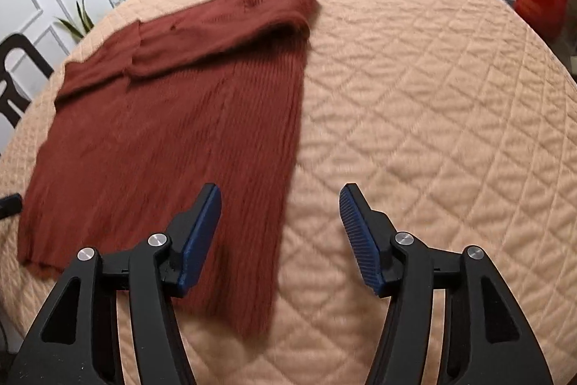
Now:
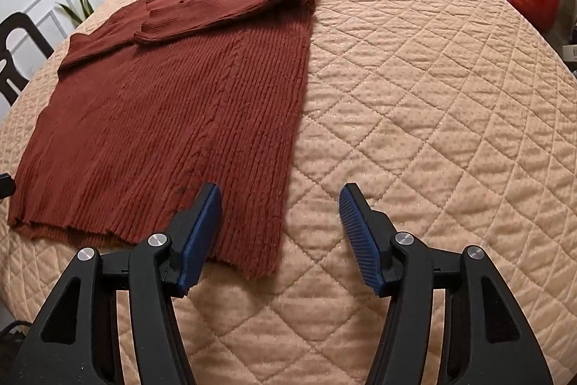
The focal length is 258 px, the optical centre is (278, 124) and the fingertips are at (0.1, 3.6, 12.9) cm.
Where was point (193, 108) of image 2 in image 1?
[184, 157]
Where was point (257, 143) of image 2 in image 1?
[247, 203]
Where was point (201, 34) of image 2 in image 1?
[191, 67]
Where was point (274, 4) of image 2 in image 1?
[265, 35]
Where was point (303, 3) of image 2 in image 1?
[296, 30]
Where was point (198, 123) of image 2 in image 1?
[190, 174]
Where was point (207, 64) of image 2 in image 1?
[198, 104]
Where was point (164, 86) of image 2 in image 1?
[156, 129]
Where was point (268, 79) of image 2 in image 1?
[259, 125]
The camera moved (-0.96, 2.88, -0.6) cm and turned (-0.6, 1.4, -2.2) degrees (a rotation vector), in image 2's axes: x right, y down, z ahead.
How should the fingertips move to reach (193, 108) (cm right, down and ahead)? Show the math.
Match in image 1: (184, 157)
Lens distortion: small
Without the rotation = (184, 157) rotated by (0.6, -1.4, 2.2) degrees = (176, 151)
Disparity in y = 151 − 108 = 43 px
Pixels from centre = 151 − 124 = 27 px
Depth = (focal length × move down − pixels from centre × move ahead) ÷ disparity = (258 × 2.88 − 27 × (-0.6)) ÷ 43 = (743.04 − (-16.2)) ÷ 43 = 759.24 ÷ 43 = 17.7 cm
Right of the camera ≈ -6.1 cm
Down from the camera ≈ -1.1 cm
From the fingertips = (right, down, depth) − fingertips = (-6.1, -1.1, 17.7) − (0.1, 3.6, 12.9) = (-6.2, -4.7, 4.8) cm
Is that point where the fingertips would close? no
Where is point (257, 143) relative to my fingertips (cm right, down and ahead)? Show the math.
Match in image 1: (247, 203)
Lens distortion: small
Without the rotation = (247, 203) rotated by (0.6, -1.4, 2.2) degrees = (238, 199)
Disparity in y = 199 − 143 = 56 px
Pixels from centre = 199 − 124 = 75 px
Depth = (focal length × move down − pixels from centre × move ahead) ÷ disparity = (258 × 2.88 − 75 × (-0.6)) ÷ 56 = (743.04 − (-45)) ÷ 56 = 788.04 ÷ 56 = 14.1 cm
Right of the camera = (x − centre x) × depth ÷ focal length = (257 − 278) × 14.1 ÷ 258 = -1.1 cm
Down from the camera = (y − centre y) × depth ÷ focal length = (143 − 124) × 14.1 ÷ 258 = 1.0 cm
From the fingertips = (right, down, depth) − fingertips = (-1.1, 1.0, 14.1) − (0.1, 3.6, 12.9) = (-1.2, -2.6, 1.2) cm
Is that point where the fingertips would close? no
